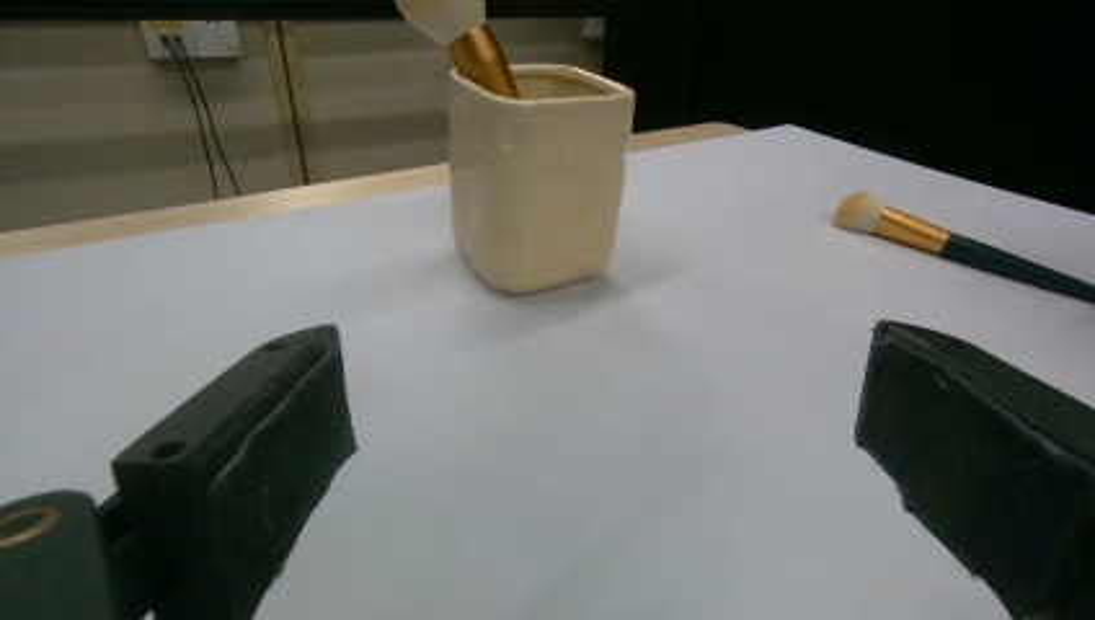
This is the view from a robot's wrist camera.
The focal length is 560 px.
width across the cream square cup at (538, 145) (centimeters): 9.4
estimated 3D distance, the brush at (863, 215) to the cream square cup at (538, 145) (centimeters): 28.4
the brush at (863, 215) compared to the cream square cup at (538, 145), nearer: cream square cup
the cream square cup at (538, 145) maximum length (centimeters): 13.3
